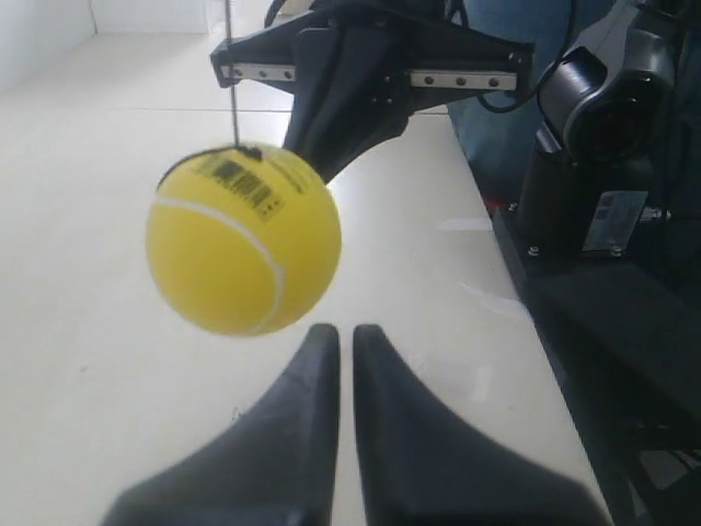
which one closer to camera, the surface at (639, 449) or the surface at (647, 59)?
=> The surface at (647, 59).
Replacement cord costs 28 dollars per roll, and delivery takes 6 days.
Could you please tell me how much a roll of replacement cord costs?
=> 28 dollars
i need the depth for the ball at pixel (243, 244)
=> 139 millimeters.
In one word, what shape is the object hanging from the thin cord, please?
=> Round
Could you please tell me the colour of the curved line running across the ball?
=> White
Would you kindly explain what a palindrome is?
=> A palindrome is a word or phrase that reads the same forwards and backwards, such as "level".
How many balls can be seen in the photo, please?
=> One ball
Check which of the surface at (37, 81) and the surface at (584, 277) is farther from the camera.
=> The surface at (37, 81).
